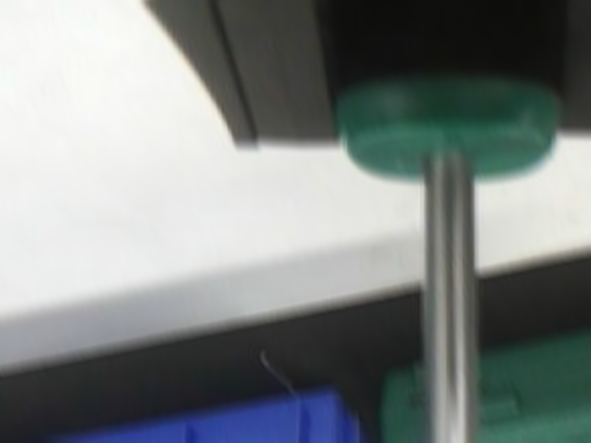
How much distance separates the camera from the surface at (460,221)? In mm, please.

Approximately 105mm.

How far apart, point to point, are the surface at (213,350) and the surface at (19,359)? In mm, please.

Approximately 168mm.

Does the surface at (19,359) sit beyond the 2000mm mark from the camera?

No.

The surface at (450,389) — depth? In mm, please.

Approximately 126mm.

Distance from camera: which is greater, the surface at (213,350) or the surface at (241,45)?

The surface at (213,350).

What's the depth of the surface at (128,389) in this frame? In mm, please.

Approximately 862mm.

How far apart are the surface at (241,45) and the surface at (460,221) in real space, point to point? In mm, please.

Approximately 29mm.

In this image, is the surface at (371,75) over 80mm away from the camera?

Yes.

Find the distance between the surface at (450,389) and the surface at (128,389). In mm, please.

Approximately 762mm.

